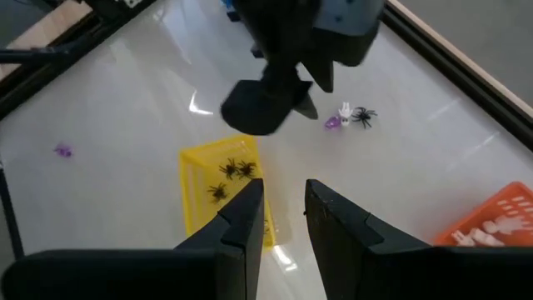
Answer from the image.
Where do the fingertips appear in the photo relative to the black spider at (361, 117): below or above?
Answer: The fingertips appear below the black spider at (361, 117) in the photo.
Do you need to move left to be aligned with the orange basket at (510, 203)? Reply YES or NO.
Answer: NO
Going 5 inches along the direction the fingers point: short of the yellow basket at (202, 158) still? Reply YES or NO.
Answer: YES
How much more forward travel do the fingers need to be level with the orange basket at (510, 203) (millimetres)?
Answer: That'd be 164 millimetres.
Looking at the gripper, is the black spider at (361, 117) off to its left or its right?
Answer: Right, as far as I can tell.
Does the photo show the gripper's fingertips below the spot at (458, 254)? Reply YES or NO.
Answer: NO.
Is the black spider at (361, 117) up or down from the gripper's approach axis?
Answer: In the gripper's frame, the vertical direction toward the black spider at (361, 117) is down.
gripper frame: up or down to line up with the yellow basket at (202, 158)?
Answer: It's down in the gripper's frame.
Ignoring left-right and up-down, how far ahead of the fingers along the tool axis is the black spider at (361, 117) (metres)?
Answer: Still 0.283 metres.
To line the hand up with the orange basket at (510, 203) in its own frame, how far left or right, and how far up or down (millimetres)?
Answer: The gripper should go 264 millimetres to the right and 107 millimetres down.
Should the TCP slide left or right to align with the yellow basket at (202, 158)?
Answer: My answer: left.
